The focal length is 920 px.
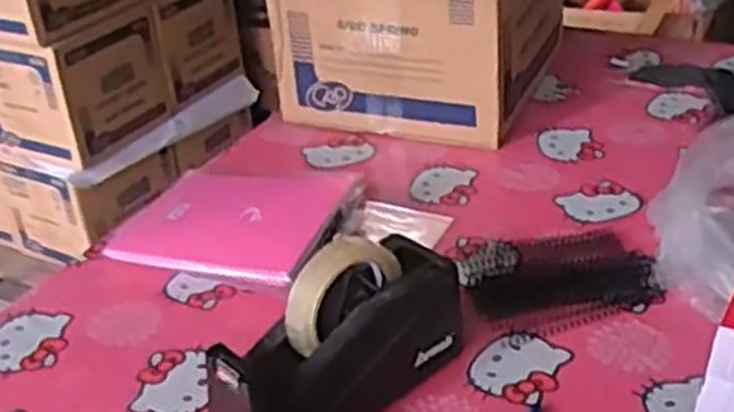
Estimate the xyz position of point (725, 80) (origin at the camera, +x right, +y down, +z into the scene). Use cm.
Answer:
(47.1, -16.4, 118.0)

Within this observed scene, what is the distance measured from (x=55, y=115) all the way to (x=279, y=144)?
1.233 metres

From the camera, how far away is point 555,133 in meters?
1.101

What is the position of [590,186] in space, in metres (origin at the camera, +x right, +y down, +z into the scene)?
(0.244, -0.021, 0.995)

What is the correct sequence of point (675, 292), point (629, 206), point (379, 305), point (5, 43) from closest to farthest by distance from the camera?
point (379, 305) < point (675, 292) < point (629, 206) < point (5, 43)

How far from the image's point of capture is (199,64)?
267.1 cm

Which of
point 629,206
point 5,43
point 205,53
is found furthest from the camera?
point 205,53

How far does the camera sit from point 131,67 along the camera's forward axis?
2.399 m

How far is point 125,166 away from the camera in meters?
2.421

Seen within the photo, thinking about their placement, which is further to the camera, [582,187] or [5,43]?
[5,43]

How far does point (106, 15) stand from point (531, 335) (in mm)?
1808

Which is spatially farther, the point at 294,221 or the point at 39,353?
the point at 294,221

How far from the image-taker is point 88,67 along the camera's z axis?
224.4cm

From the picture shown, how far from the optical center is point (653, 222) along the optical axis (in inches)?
34.31

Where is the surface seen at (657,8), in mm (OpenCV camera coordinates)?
(787, -534, 2443)

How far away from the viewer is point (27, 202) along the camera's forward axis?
2.506 metres

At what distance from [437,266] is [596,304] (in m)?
0.171

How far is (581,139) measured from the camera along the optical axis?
108.9cm

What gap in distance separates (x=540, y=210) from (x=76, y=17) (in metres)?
1.601

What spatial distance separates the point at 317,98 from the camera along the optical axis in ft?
3.832

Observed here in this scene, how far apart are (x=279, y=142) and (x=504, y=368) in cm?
52.0

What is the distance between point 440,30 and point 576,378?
0.469 metres

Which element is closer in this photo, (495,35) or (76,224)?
(495,35)
